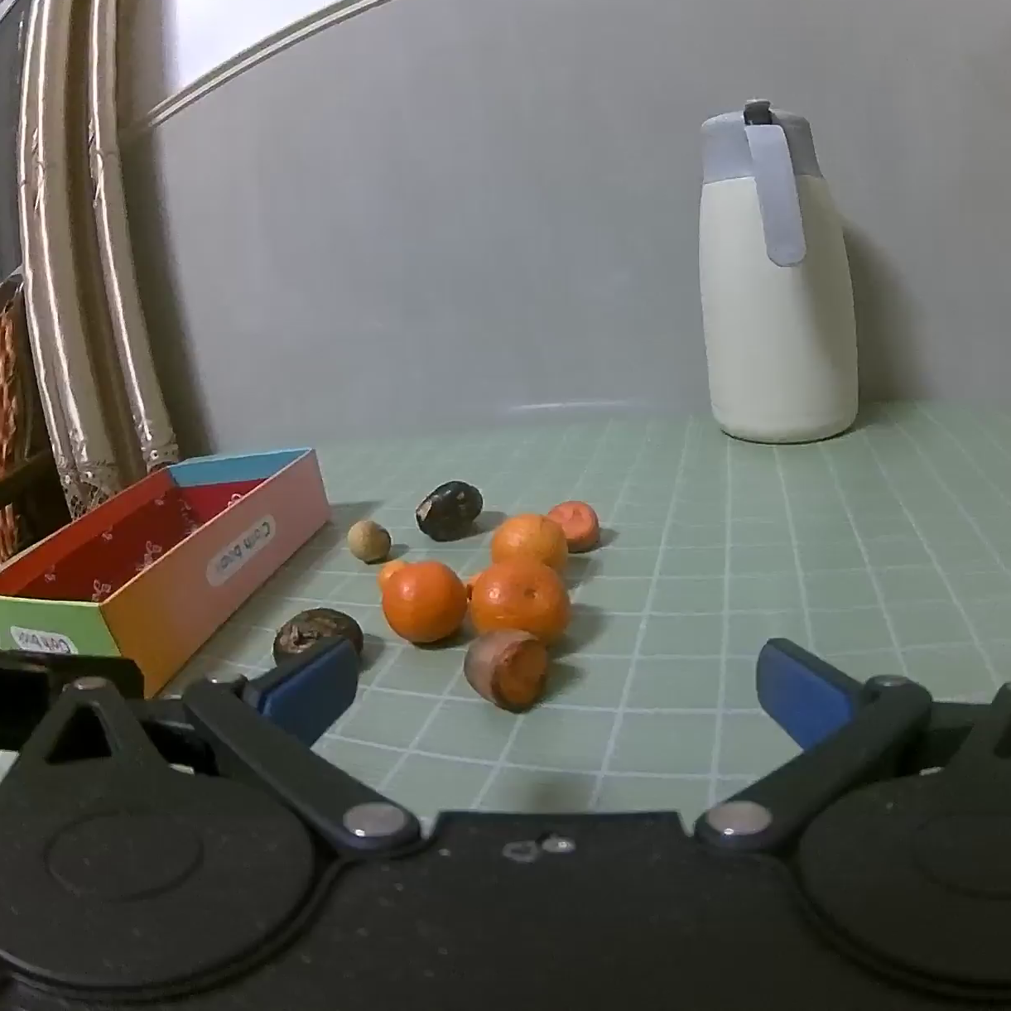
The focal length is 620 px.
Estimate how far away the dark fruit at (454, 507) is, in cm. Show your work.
True size ≈ 4.3 cm
Edges: (427, 535), (475, 487)
Size in the image = √((475 - 427)² + (535 - 487)²) = 68 px
Distance = focal length · true size / size in the image = 620 · 4.3 / 68 = 39.2 cm
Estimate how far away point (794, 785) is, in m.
0.061
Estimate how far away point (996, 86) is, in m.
0.387
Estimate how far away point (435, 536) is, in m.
0.392
